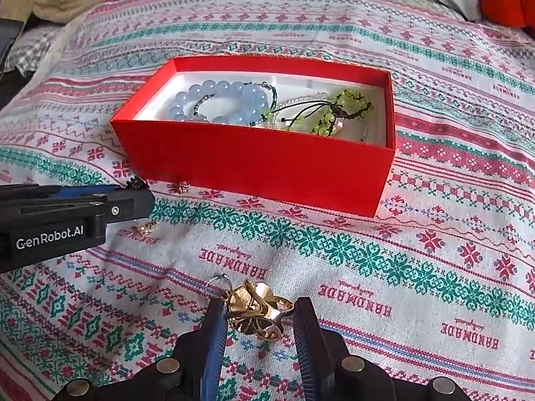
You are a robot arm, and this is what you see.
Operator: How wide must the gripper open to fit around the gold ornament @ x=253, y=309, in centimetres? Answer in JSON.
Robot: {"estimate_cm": 2.5}
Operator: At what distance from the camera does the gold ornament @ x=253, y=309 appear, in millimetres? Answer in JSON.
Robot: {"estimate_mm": 125}
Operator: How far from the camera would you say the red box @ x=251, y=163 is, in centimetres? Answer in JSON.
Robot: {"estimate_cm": 17.8}
